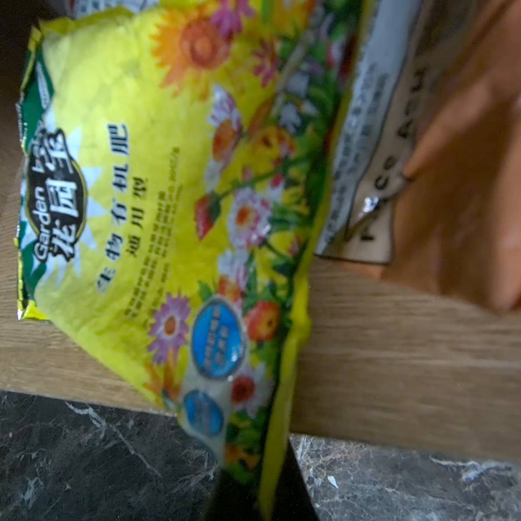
Tell me the horizontal and vertical moves to align the end effector with the yellow fertilizer bag at (177, 107).
a. left 2.1 centimetres / down 8.9 centimetres
b. right 2.1 centimetres / down 8.9 centimetres
c. left 2.1 centimetres / up 8.9 centimetres
d. right 2.1 centimetres / up 8.9 centimetres
Answer: c
How far is the yellow fertilizer bag at (177, 107) from where the picture was taken?
a. 7.5 centimetres
b. 12.3 centimetres
Answer: a
